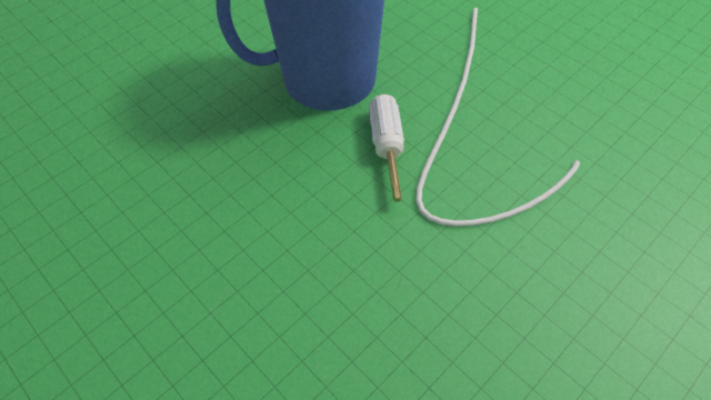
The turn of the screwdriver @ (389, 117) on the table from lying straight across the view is 85 deg.
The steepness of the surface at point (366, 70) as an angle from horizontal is 86 deg.
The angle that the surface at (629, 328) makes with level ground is 0 deg.
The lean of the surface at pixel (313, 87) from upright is 4 deg.
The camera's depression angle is 56 deg.
